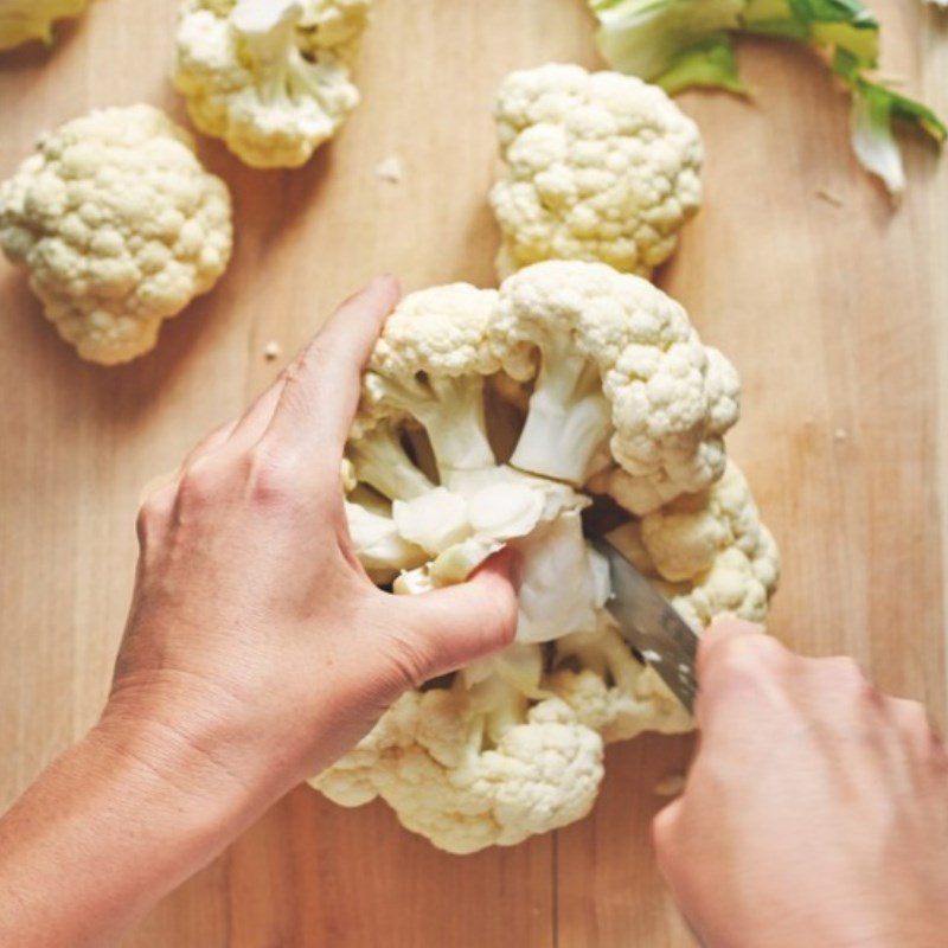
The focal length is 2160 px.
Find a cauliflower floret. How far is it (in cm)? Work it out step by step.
Location: (474, 767)
Edges: (313, 781), (600, 764)
Size in the image = √((600 - 313)² + (781 - 764)²) = 288 px
True size ≈ 8.9 cm
Distance = focal length · true size / size in the image = 2160 · 8.9 / 288 = 66.8 cm
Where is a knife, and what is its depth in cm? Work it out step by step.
Location: (652, 626)
Edges: (597, 537), (693, 710)
Size in the image = √((693 - 597)² + (710 - 537)²) = 198 px
True size ≈ 6.0 cm
Distance = focal length · true size / size in the image = 2160 · 6.0 / 198 = 65.5 cm
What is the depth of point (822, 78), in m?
0.722
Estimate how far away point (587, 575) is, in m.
0.657
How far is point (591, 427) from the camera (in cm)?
64.7
